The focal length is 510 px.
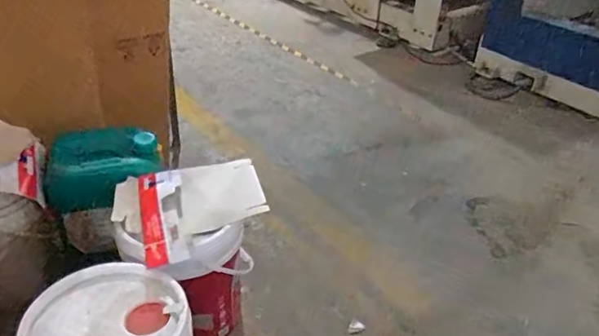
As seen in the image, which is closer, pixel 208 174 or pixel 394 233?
pixel 208 174

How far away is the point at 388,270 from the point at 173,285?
3.479ft

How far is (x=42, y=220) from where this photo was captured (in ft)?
4.488

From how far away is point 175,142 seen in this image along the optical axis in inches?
101.18

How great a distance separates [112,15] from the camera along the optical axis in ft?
6.335

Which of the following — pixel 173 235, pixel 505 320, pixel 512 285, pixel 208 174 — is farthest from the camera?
pixel 512 285

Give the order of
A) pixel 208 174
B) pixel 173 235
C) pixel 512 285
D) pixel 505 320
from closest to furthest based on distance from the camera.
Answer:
pixel 173 235
pixel 208 174
pixel 505 320
pixel 512 285

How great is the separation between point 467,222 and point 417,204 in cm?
21.4

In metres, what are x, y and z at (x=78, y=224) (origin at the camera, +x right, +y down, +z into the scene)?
(-0.594, 0.153, 1.379)

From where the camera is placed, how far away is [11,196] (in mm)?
1268

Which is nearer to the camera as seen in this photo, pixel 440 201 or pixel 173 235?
pixel 173 235

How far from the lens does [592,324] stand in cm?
171.8

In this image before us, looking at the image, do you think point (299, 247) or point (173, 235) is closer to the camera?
point (173, 235)

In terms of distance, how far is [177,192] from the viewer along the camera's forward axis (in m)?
1.268

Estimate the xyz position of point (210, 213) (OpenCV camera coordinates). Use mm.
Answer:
(-218, 112, 1263)

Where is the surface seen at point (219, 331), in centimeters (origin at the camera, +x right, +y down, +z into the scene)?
(-21.0, 43.1, 134.9)

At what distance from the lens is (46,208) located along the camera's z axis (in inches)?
53.60

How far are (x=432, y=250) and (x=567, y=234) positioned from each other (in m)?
0.554

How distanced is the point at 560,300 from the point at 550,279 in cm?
8.4

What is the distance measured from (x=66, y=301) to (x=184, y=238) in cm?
27.6

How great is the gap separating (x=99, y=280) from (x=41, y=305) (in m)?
0.113

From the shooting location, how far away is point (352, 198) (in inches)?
90.96

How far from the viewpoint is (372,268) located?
1.934 meters
